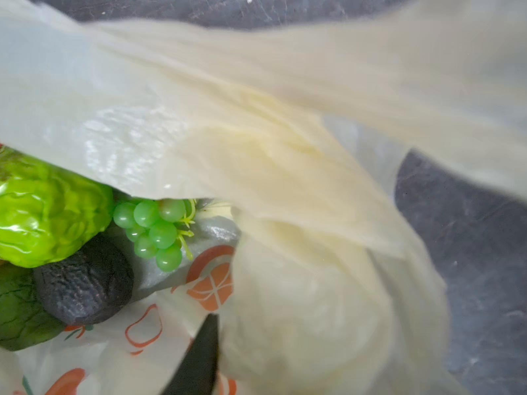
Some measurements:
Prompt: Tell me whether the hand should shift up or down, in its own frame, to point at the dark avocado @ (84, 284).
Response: Down.

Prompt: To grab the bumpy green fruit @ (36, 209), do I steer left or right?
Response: Left.

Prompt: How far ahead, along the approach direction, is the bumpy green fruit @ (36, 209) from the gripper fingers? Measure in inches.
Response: Around 1.7 inches.

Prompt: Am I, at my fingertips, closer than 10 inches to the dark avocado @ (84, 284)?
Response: Yep.

